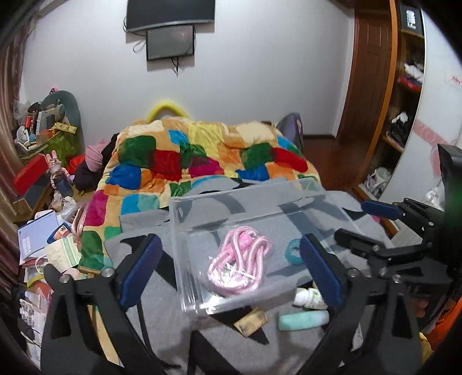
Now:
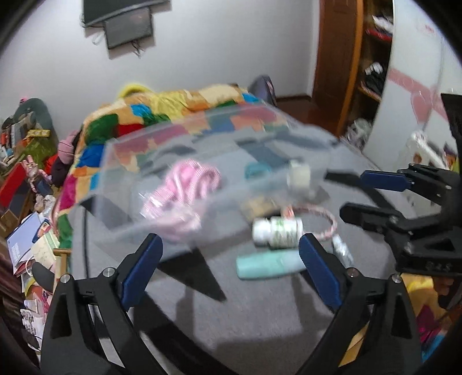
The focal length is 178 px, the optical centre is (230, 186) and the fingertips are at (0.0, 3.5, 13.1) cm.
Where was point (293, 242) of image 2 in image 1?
[322, 306]
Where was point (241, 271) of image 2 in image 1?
[282, 325]
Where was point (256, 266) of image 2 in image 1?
[293, 322]
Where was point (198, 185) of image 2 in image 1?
[254, 253]
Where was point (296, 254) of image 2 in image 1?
[323, 314]
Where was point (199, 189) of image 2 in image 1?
[255, 257]
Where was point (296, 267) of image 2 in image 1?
[322, 322]
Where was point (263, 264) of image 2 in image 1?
[298, 321]
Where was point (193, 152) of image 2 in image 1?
[242, 211]
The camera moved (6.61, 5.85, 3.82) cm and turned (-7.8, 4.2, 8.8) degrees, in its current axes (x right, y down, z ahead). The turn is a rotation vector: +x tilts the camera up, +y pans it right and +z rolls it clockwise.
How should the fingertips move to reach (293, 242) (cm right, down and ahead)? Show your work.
Match in image 1: (322, 306)
Lens distortion: too large to triangulate
Estimated depth ~ 15.8 cm
Right of the camera ~ 6.1 cm
Down from the camera ~ 5.4 cm
From the fingertips = (right, down, depth) - fingertips = (6.1, 5.4, 15.8) - (0.0, 3.5, 13.1) = (6.1, 1.9, 2.7) cm
Is that point where the fingertips would close? no
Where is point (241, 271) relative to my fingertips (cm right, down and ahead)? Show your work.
Match in image 1: (282, 325)
Lens distortion: too large to triangulate
Estimated depth ~ 15.0 cm
Right of the camera ~ 1.0 cm
Down from the camera ~ 7.8 cm
From the fingertips = (right, down, depth) - fingertips = (1.0, 7.8, 15.0) - (0.0, 3.5, 13.1) = (1.0, 4.3, 1.9) cm
Is that point where the fingertips would close? no
